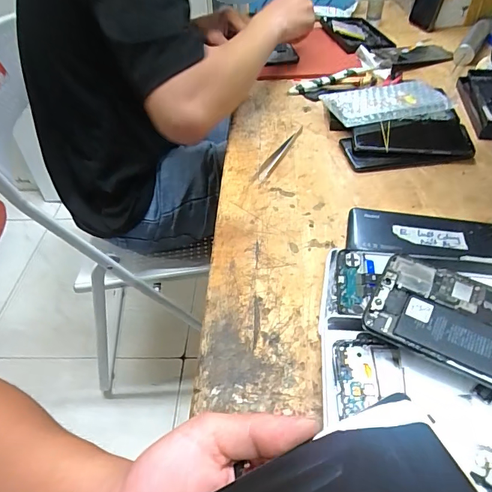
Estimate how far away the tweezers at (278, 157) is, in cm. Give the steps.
Edges: (301, 125), (258, 182)
Real size parallel to the image plane: about 9.5 cm
Size in the image = sqrt((301 - 258)^2 + (182 - 125)^2) = 71 px
Focal length: about 410 px
Distance = focal length * real size / size in the image = 410 * 9.5 / 71 = 54.9 cm
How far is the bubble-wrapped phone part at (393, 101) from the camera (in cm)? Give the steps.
Edges: (328, 110), (447, 96)
Real size parallel to the image plane: about 17.3 cm
Size in the image = sqrt((447 - 328)^2 + (110 - 96)^2) = 120 px
Distance = focal length * real size / size in the image = 410 * 17.3 / 120 = 59.1 cm
